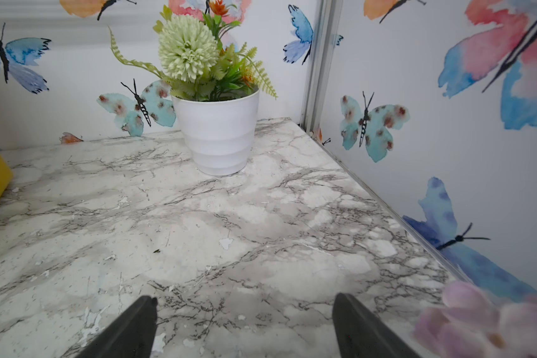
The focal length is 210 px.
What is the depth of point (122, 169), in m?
0.364
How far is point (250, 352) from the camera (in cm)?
16.5
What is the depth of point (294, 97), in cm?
49.5
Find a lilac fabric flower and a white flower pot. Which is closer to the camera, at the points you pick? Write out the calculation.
Lilac fabric flower: pixel (486, 333), depth ~ 8.7 cm
White flower pot: pixel (217, 130), depth ~ 28.1 cm
Comparison: 8.7 < 28.1
Closer: lilac fabric flower
